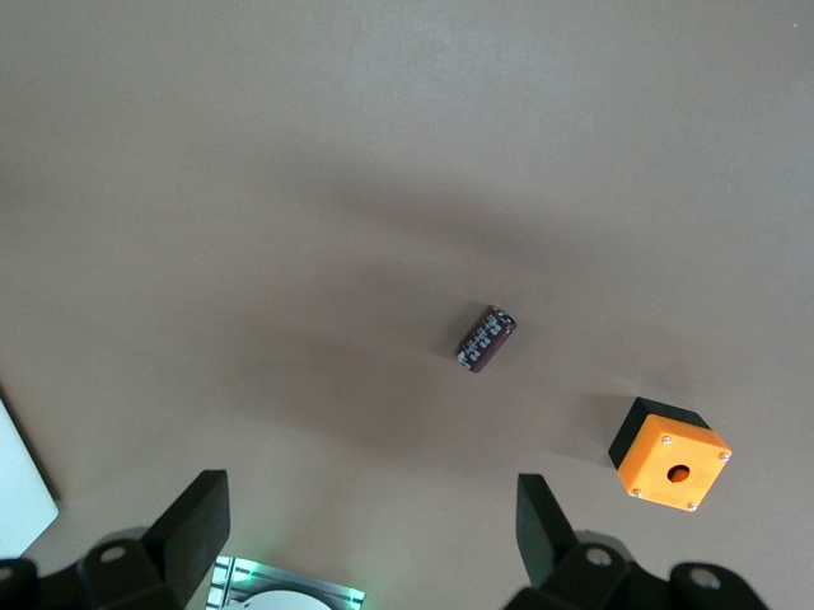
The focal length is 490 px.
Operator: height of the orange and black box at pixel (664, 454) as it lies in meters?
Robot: approx. 0.063 m
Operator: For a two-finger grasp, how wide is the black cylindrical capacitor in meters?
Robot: approx. 0.032 m
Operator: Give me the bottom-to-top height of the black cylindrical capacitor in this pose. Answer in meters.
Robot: approx. 0.030 m
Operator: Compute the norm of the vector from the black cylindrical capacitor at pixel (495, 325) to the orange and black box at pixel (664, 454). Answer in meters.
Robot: approx. 0.200 m
